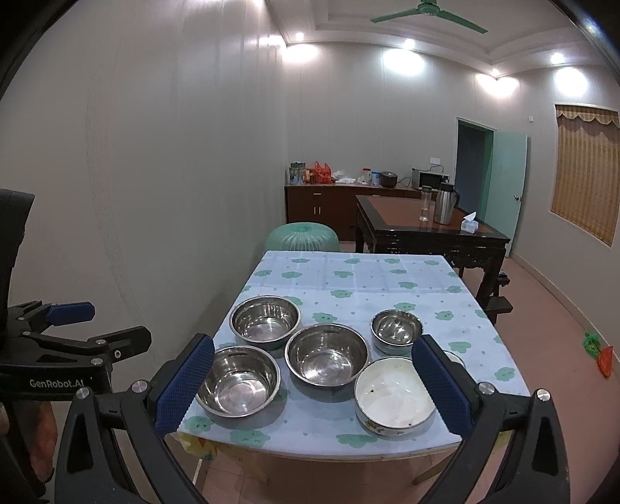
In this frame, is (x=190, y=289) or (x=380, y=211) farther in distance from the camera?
(x=380, y=211)

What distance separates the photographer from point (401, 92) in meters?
2.545

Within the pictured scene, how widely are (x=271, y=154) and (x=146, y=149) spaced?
5.548 ft

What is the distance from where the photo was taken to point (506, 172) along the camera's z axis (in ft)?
8.356

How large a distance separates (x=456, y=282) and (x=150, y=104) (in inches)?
47.96

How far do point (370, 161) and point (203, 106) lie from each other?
271.4cm

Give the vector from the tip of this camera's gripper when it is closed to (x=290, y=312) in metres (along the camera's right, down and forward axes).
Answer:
(-0.058, 0.079, 0.472)

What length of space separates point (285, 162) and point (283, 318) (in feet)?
8.821

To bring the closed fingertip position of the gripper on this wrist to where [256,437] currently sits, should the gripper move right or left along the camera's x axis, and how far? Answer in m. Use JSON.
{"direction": "left", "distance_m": 0.098}

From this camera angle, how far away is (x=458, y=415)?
2.56 inches

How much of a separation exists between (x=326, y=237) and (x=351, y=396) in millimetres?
1321

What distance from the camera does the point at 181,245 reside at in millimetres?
789

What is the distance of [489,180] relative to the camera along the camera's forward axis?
2997 mm

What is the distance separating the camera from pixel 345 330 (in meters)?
0.522

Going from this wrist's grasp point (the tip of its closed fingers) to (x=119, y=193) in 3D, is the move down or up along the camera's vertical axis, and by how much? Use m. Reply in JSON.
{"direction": "up", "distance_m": 0.233}

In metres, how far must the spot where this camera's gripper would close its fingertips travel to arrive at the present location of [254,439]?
0.338

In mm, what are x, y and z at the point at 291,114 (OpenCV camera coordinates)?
(-290, -2106, 2791)

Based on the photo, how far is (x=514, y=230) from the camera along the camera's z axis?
254.3cm

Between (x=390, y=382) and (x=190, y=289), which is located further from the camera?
(x=190, y=289)

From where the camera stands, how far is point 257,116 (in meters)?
1.548

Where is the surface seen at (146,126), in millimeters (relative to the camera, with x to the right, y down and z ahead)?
(-507, -427, 495)

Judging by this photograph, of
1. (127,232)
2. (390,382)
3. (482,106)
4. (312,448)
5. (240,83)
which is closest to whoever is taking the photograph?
(312,448)

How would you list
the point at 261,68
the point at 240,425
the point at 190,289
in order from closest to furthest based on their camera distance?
1. the point at 240,425
2. the point at 190,289
3. the point at 261,68

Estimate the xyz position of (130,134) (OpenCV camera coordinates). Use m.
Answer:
(-0.511, -0.372, 0.440)

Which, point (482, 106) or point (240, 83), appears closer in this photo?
point (240, 83)

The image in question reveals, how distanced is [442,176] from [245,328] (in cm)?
323.5

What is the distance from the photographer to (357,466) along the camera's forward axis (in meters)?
0.800
